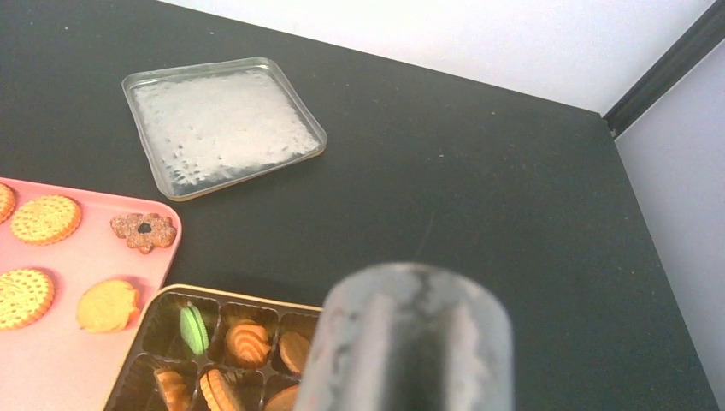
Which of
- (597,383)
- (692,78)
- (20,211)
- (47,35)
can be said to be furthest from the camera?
(692,78)

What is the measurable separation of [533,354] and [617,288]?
0.480ft

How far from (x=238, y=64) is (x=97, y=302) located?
13.07 inches

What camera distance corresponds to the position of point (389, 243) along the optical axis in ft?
1.244

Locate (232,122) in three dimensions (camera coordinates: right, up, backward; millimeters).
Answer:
(-145, 96, -424)

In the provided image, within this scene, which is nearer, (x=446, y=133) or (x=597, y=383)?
(x=597, y=383)

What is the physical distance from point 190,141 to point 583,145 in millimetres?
532

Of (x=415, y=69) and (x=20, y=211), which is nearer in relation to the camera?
(x=20, y=211)

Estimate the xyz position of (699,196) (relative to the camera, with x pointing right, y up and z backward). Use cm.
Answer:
(42.6, 1.2, -45.6)

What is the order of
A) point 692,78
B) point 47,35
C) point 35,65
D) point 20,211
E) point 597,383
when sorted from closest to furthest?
1. point 20,211
2. point 597,383
3. point 35,65
4. point 47,35
5. point 692,78

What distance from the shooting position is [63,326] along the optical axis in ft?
0.914

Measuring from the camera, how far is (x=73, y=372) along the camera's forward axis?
0.863 feet

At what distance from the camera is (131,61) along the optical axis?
1.503 ft

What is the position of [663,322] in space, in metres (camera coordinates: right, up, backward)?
(0.325, -0.123, -0.390)

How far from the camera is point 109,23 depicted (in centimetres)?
49.2

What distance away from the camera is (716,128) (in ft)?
1.496

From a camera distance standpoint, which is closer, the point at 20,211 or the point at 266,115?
the point at 20,211

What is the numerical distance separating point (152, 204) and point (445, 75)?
448mm

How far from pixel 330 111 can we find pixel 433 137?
0.139 metres

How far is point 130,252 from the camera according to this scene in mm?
320

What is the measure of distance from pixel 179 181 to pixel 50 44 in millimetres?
277

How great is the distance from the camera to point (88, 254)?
31.2cm

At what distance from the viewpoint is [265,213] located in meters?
0.371
